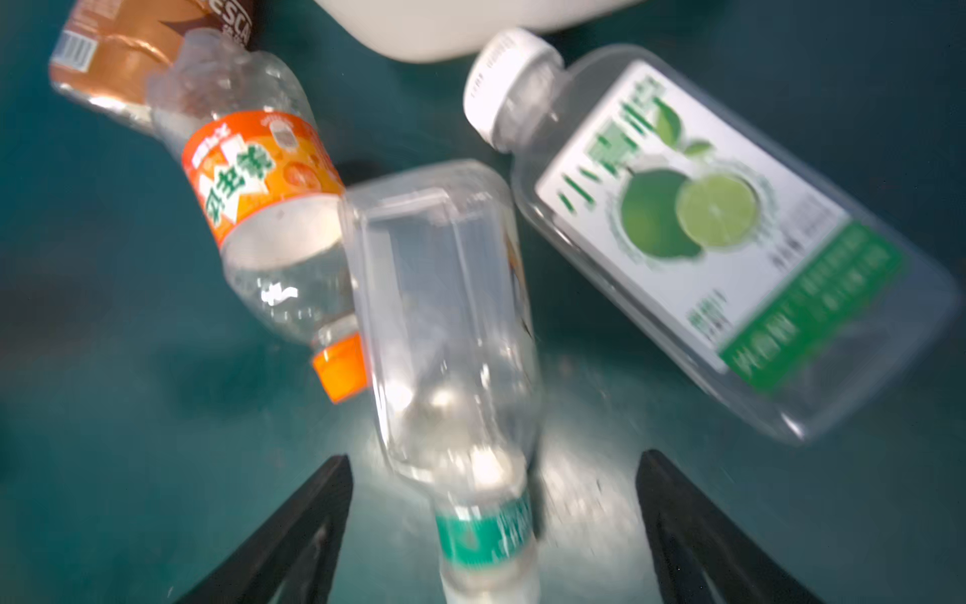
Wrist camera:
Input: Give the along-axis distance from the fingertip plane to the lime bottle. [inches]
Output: Around 1.5 inches.
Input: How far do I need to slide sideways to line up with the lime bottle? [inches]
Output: 2.6 inches right.
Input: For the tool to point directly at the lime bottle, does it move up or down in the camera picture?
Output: Up.
